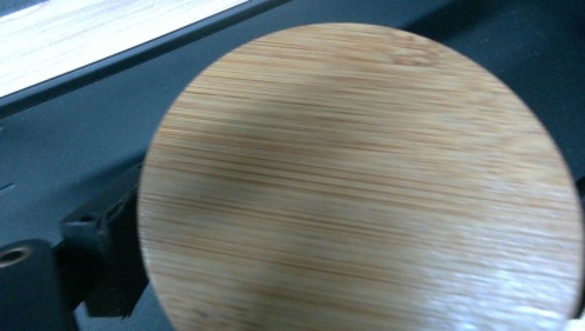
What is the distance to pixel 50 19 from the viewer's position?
190mm
